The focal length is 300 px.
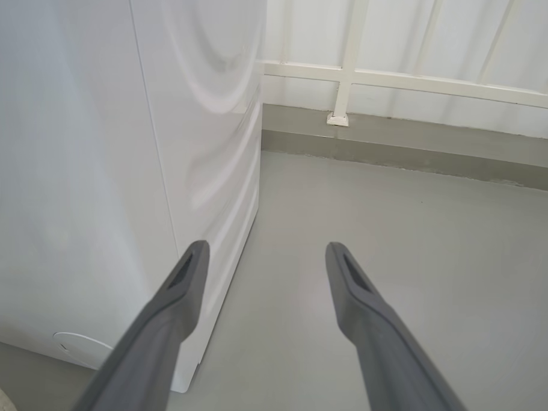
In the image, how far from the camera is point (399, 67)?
0.87 meters

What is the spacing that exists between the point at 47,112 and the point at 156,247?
4.54 inches

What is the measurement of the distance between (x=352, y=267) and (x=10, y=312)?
1.289 ft

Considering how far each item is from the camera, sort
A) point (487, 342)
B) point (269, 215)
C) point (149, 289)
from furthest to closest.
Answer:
point (269, 215) > point (487, 342) > point (149, 289)

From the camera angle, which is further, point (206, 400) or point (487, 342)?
point (487, 342)

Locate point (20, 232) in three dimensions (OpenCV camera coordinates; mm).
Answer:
(-190, 21, 207)

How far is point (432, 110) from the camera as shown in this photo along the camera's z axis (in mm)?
986

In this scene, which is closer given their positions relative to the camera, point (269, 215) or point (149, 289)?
point (149, 289)

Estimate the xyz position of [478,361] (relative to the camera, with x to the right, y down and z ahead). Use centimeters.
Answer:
(30.4, 23.2, 44.5)

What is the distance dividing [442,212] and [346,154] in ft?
1.00

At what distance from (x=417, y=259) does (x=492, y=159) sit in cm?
45.7

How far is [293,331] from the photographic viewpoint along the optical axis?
46.8 cm

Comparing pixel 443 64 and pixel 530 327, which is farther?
pixel 443 64

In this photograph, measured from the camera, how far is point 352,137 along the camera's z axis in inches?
35.38

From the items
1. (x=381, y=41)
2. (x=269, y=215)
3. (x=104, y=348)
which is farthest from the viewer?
(x=381, y=41)

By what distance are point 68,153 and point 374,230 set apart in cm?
63.2

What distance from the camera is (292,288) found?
0.54 meters

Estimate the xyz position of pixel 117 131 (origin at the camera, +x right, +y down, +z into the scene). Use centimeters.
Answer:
(-8.5, -4.0, 15.4)

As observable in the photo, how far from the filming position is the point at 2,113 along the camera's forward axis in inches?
5.72

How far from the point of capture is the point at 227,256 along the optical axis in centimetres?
45.2

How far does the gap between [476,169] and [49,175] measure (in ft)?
3.31

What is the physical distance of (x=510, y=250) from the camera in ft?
2.13

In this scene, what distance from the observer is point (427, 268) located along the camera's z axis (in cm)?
59.4
